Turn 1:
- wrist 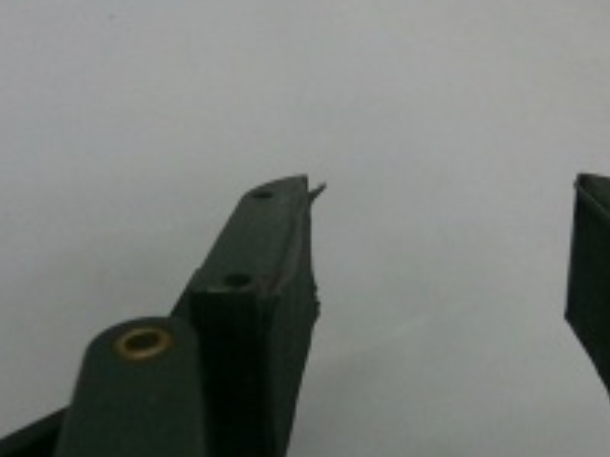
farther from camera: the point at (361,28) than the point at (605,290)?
Yes
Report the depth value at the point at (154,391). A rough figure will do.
64 millimeters
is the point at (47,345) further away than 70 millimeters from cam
Yes
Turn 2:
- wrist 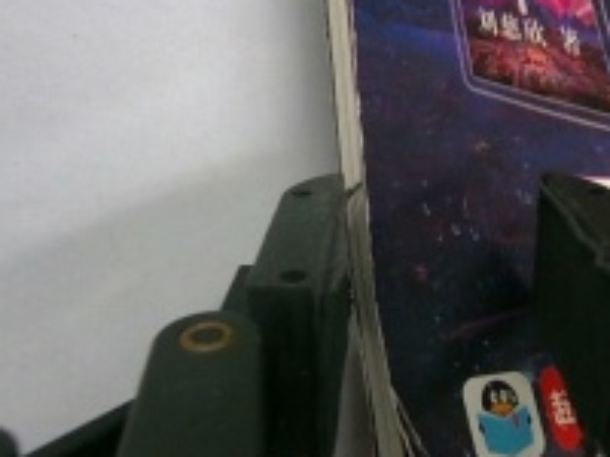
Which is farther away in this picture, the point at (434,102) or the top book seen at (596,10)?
The top book seen at (596,10)
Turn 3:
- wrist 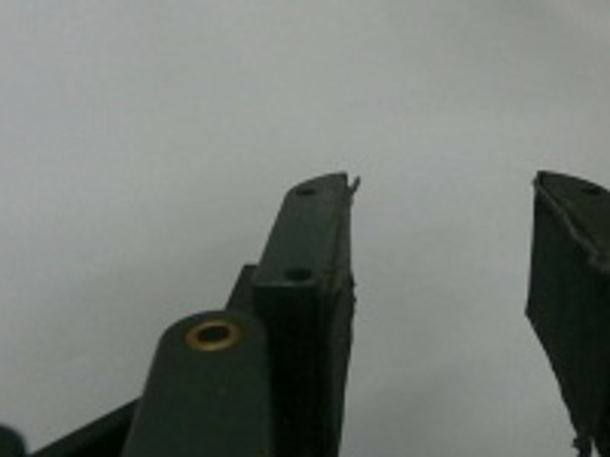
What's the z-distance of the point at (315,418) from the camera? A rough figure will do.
79 millimeters
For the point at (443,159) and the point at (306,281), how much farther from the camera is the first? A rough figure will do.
113 millimeters
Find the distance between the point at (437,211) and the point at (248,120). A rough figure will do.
59 millimeters
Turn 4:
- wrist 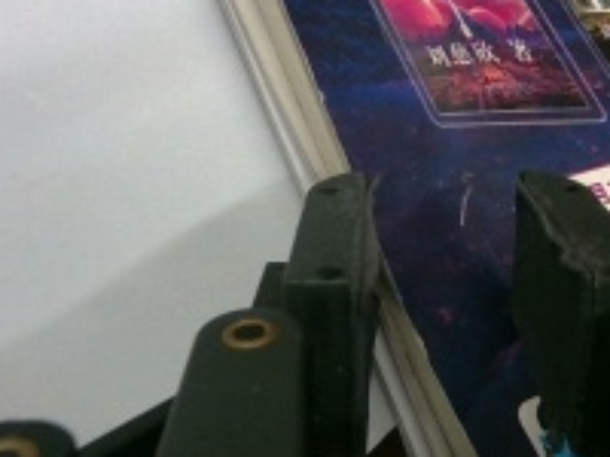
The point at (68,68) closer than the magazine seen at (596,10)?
Yes
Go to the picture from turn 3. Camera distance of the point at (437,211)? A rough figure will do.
176 millimeters
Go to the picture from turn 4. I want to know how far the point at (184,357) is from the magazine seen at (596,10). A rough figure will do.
122 millimeters
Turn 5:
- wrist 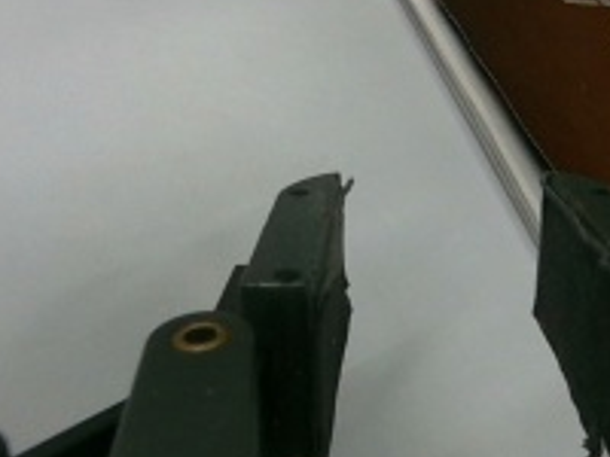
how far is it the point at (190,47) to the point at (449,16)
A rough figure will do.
92 millimeters
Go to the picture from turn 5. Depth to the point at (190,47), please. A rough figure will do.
195 millimeters
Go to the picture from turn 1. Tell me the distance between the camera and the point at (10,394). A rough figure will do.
121 millimeters
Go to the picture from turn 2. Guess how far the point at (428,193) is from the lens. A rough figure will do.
102 millimeters
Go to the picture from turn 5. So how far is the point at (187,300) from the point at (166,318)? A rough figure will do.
6 millimeters
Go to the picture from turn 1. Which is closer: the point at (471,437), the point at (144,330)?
The point at (144,330)
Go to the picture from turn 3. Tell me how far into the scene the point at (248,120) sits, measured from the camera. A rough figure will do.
189 millimeters
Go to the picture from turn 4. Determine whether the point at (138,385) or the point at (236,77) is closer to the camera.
The point at (138,385)
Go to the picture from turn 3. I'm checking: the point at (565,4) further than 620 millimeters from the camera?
No
